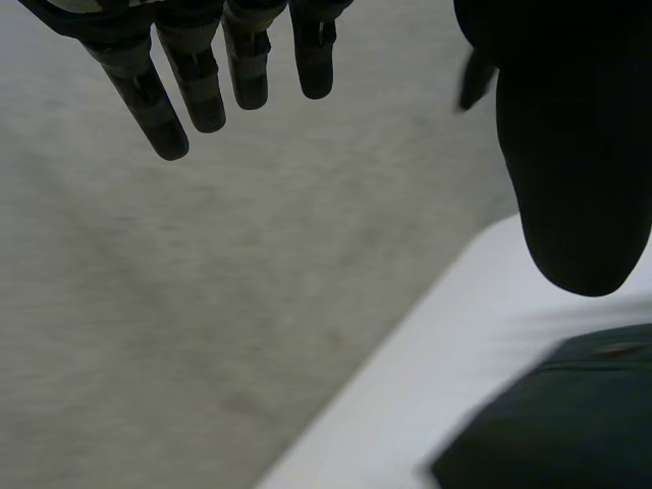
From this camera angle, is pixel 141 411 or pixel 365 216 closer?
pixel 141 411

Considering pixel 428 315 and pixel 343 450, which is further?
pixel 428 315

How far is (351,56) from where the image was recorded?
34.11 inches

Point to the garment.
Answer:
(560, 427)

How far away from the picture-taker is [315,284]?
0.690 meters

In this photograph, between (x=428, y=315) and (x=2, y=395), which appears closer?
(x=2, y=395)

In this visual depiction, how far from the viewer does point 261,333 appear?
2.071 feet

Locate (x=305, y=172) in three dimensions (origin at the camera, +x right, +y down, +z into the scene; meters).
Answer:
(-0.041, -0.139, 0.741)

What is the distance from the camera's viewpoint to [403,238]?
2.597ft

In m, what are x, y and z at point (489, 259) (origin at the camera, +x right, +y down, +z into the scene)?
(0.289, 0.020, 0.711)

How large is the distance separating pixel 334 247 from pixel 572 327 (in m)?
0.413

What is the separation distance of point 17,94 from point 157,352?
1.416 ft

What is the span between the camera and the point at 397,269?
767 mm

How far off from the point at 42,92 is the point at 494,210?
2.910ft

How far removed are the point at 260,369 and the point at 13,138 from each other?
1.605 feet

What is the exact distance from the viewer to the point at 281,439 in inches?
23.67

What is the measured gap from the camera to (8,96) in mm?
577

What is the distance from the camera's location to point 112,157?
2.007ft
